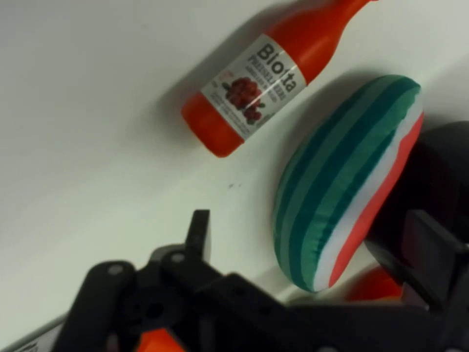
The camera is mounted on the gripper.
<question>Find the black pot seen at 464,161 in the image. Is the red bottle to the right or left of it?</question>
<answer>left</answer>
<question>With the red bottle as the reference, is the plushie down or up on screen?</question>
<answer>down</answer>
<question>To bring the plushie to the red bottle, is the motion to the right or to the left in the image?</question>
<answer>left</answer>
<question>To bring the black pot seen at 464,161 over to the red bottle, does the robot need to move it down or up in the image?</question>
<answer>up</answer>
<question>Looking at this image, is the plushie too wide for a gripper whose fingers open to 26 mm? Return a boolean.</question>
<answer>true</answer>
